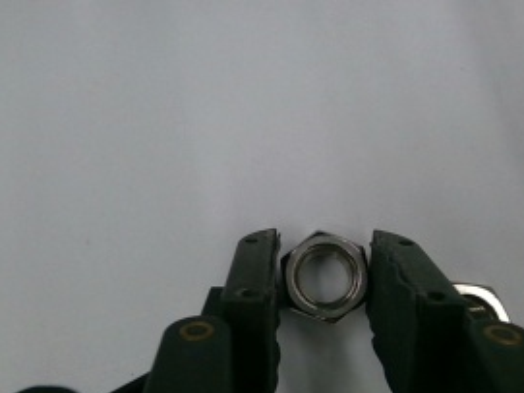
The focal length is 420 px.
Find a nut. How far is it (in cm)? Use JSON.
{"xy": [323, 246], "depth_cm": 9.5}
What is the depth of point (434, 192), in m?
0.117
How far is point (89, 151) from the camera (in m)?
0.122
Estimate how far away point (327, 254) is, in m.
0.099
